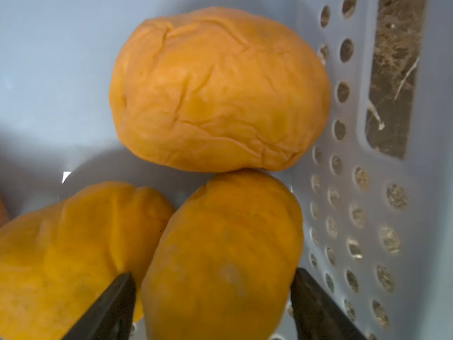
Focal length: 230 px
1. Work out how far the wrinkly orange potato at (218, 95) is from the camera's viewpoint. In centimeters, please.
8.1cm
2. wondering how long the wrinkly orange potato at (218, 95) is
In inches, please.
3.3in
